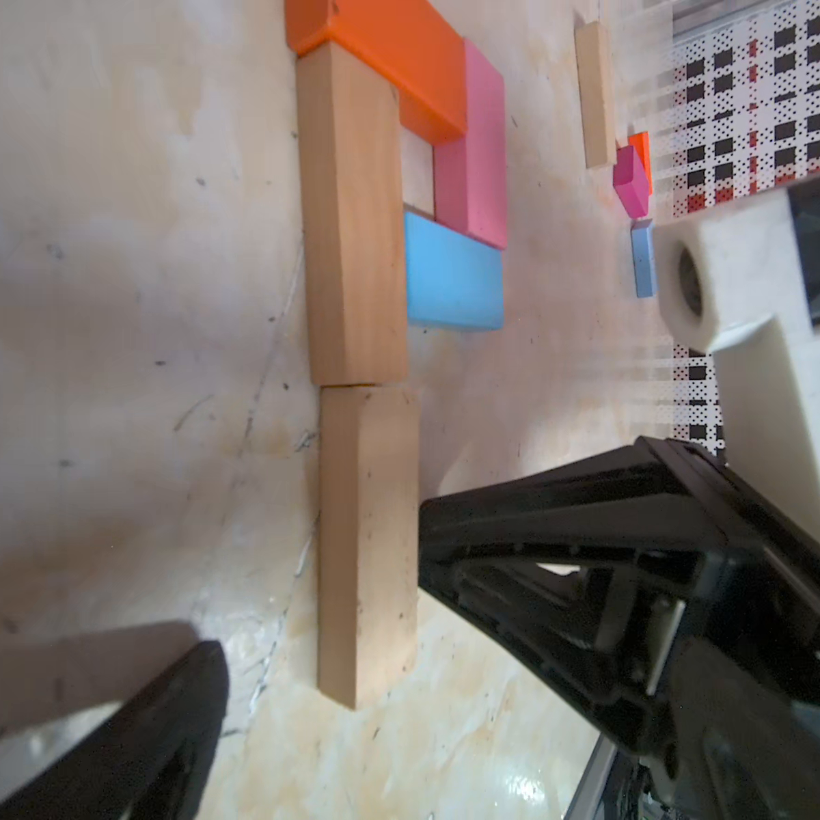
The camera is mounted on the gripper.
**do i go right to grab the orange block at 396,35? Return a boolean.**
False

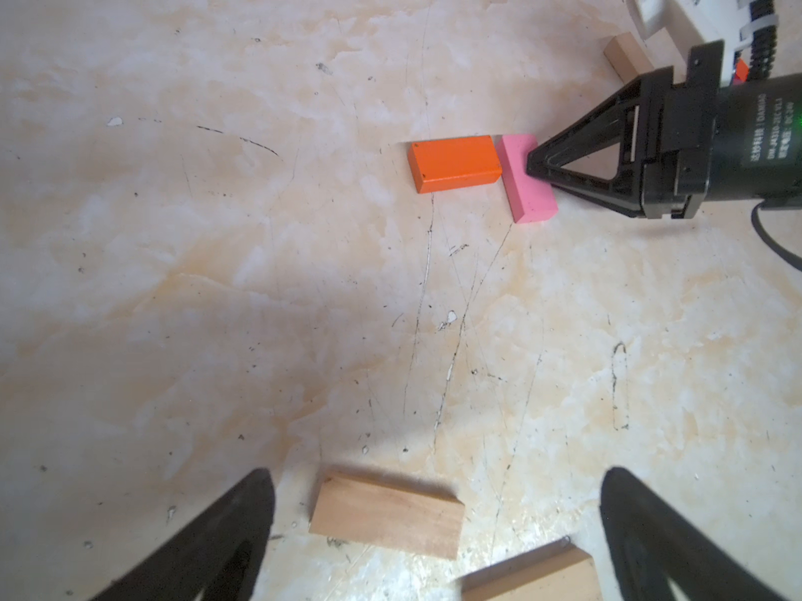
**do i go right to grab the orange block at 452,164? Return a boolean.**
True

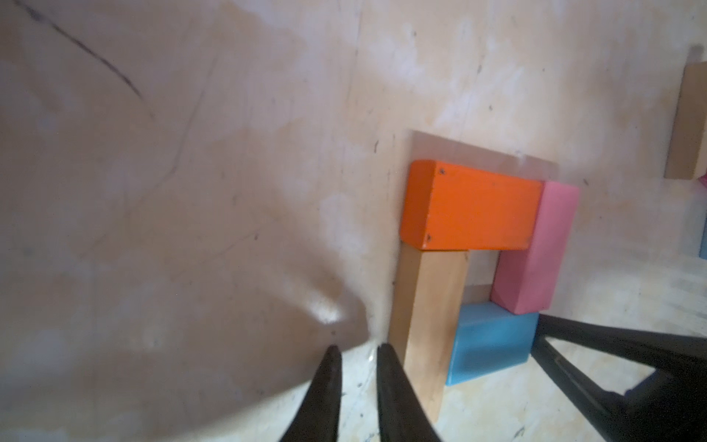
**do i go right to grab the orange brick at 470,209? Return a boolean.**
True

